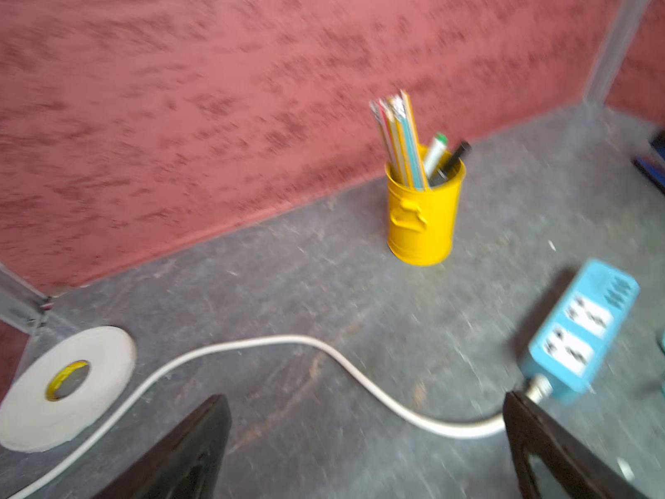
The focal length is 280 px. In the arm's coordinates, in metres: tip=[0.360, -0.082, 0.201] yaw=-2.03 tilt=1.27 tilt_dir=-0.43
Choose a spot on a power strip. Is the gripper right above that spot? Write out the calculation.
Power strip: pixel (569, 345)
Going straight down, the gripper lands at: (387, 492)
Offset right in the image ~ 0.180 m
Offset up in the image ~ 0.097 m
Image right, in the arm's axes = (cos(yaw), sin(yaw)) = (cos(-2.03), sin(-2.03)) = (-0.443, -0.896)
Image up, in the arm's axes = (-sin(yaw), cos(yaw)) = (0.896, -0.443)
Move = offset right * image right + offset up * image up = 0.180 * (-0.443, -0.896) + 0.097 * (0.896, -0.443) = (0.007, -0.204) m
New position = tip + move = (0.360, -0.082) + (0.007, -0.204) = (0.367, -0.286) m
Length of the move = sqrt(0.007**2 + (-0.204)**2) = 0.204 m
Lined up (within 0.02 m)? 0.204 >= 0.02, so no
